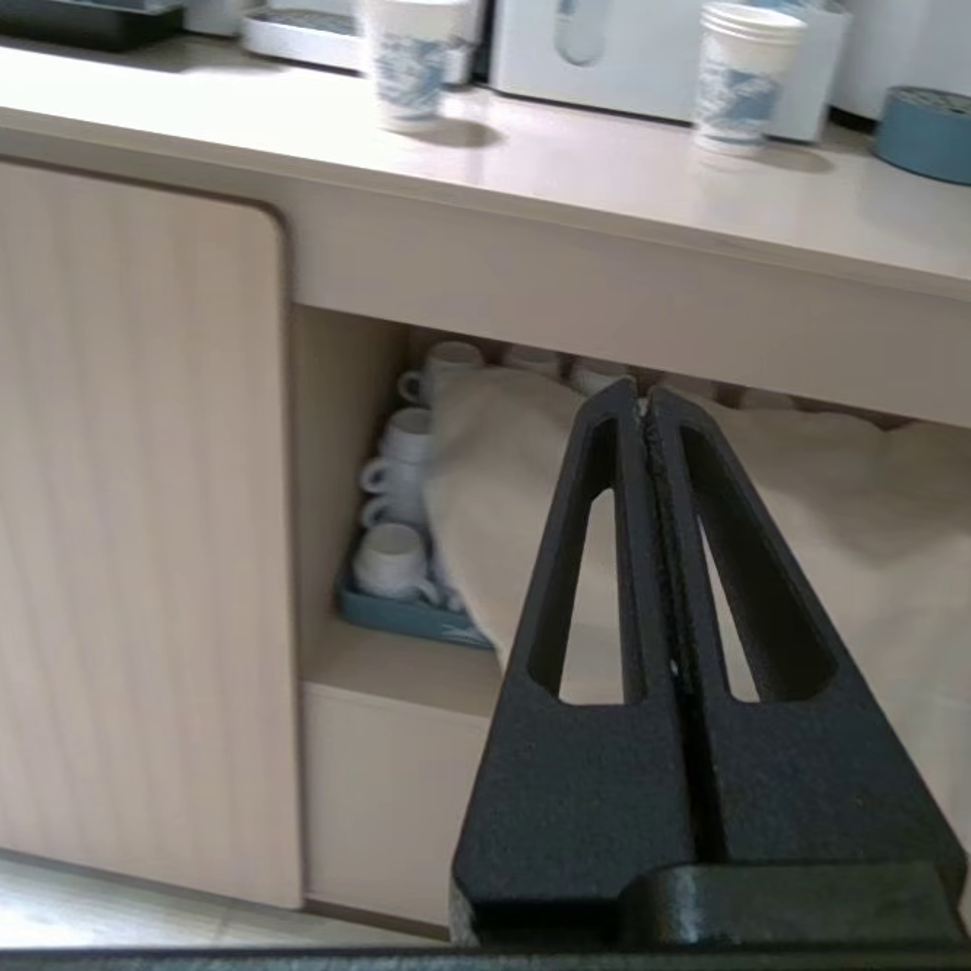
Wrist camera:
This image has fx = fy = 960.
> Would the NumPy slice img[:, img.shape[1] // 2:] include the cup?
yes
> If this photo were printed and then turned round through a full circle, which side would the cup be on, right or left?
right
